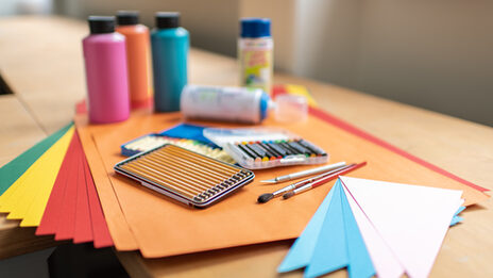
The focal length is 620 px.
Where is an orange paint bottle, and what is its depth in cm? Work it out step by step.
Location: (136, 58)
Edge pixels: (129, 11), (143, 107)
Size in the image = sqrt((143 - 129)^2 + (107 - 11)^2) = 97 px
Actual size: about 18.0 cm
Depth = focal length * actual size / size in the image = 620 * 18.0 / 97 = 115.1 cm
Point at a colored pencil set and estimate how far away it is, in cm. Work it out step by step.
Location: (185, 175)
Edge pixels: (117, 164), (252, 180)
Size in the image = sqrt((252 - 117)^2 + (180 - 164)^2) = 136 px
Actual size: about 18.7 cm
Depth = focal length * actual size / size in the image = 620 * 18.7 / 136 = 85.2 cm
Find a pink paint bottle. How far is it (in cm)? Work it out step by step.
Location: (105, 71)
Edge pixels: (101, 16), (109, 121)
Size in the image = sqrt((109 - 101)^2 + (121 - 16)^2) = 105 px
Actual size: about 17.8 cm
Depth = focal length * actual size / size in the image = 620 * 17.8 / 105 = 105.1 cm
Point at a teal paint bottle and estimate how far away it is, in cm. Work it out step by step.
Location: (169, 61)
Edge pixels: (168, 111), (169, 13)
Size in the image = sqrt((169 - 168)^2 + (111 - 13)^2) = 98 px
Actual size: about 17.9 cm
Depth = focal length * actual size / size in the image = 620 * 17.9 / 98 = 113.2 cm
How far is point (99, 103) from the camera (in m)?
1.062
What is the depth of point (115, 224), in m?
0.767
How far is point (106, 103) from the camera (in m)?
1.063
